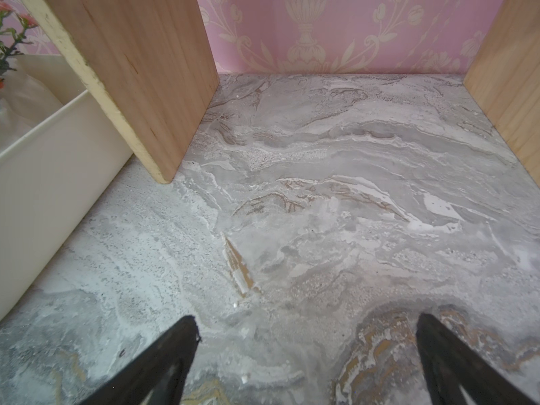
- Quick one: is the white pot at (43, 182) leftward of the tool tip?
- Yes
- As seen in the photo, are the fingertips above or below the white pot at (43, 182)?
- Below
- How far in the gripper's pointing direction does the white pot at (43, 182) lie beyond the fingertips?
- 3.6 inches
